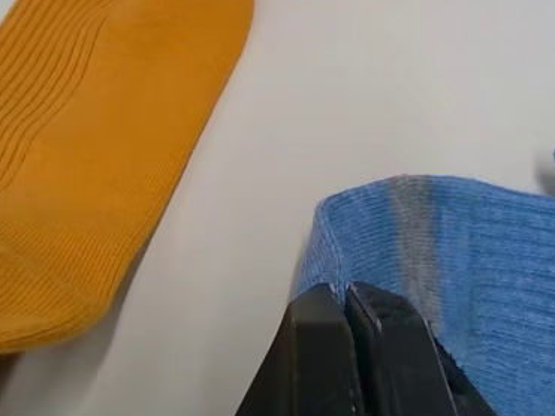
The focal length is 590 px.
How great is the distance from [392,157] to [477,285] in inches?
1.77

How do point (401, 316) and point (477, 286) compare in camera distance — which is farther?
point (477, 286)

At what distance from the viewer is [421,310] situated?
110 millimetres

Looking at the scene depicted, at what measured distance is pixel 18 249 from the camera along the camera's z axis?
0.11 m

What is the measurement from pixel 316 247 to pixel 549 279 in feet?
0.15

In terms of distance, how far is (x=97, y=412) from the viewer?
0.11 m

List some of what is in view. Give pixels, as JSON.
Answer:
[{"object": "blue fabric", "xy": [409, 292]}]

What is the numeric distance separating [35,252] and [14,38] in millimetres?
91

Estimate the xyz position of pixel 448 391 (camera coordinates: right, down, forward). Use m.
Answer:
(0.019, 0.021, 0.065)

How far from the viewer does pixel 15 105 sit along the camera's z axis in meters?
0.16

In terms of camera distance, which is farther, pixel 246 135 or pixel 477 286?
pixel 246 135

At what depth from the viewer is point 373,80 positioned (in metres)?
0.17

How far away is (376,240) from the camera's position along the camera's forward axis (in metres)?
0.12

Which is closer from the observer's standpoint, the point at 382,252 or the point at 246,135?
the point at 382,252

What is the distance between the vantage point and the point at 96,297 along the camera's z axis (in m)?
0.12

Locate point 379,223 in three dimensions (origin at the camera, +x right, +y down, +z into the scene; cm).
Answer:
(2.0, 0.3, 11.9)

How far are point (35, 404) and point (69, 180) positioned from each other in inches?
2.06

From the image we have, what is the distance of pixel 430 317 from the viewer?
11.0 centimetres
